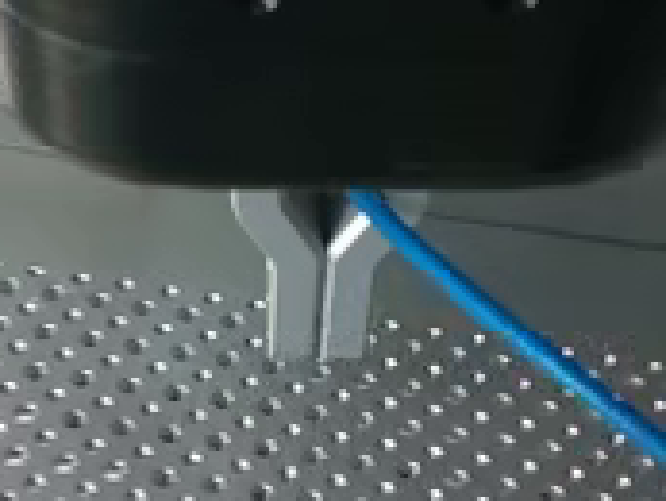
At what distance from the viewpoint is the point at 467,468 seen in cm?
49.1

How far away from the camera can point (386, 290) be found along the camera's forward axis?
539mm

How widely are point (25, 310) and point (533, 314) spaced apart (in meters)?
0.229

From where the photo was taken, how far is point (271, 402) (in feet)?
1.620

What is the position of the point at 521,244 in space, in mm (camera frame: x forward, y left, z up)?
(568, -89, 3)

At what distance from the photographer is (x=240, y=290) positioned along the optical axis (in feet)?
1.715

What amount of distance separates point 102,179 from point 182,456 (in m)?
0.147

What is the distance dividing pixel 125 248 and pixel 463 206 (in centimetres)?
16.7

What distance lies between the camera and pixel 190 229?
53.8 cm

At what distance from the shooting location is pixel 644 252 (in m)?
0.578

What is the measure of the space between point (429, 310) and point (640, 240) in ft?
0.391

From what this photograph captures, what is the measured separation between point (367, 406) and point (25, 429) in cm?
14.4

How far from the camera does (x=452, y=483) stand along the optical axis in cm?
49.2

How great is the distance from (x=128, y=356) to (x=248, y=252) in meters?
0.079

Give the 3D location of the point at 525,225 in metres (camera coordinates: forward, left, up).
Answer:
(0.575, -0.092, 0.012)

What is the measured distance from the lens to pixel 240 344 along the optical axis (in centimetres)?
50.6

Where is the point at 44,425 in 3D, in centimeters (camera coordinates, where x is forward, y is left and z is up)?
(46.6, 11.7, -7.1)

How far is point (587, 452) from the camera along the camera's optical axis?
1.662 feet
